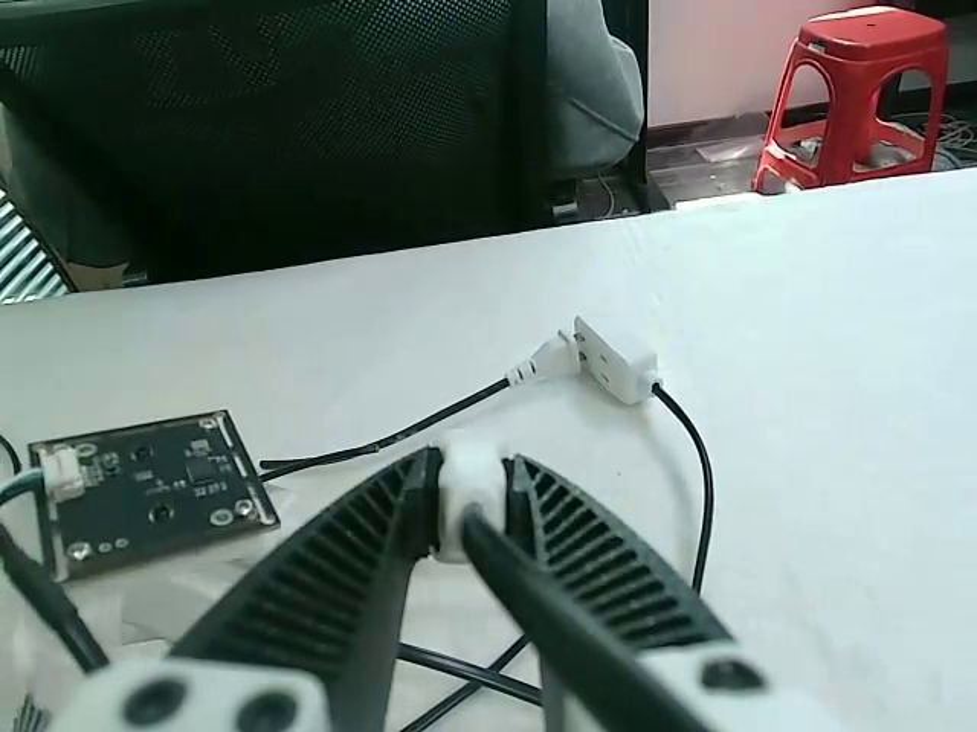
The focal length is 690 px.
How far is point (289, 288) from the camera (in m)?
0.473
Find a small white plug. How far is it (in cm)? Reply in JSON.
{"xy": [464, 484], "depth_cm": 12.1}
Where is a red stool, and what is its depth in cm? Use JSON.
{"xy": [864, 69], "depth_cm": 126.8}
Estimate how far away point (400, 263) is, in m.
0.481
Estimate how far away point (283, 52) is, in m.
0.541
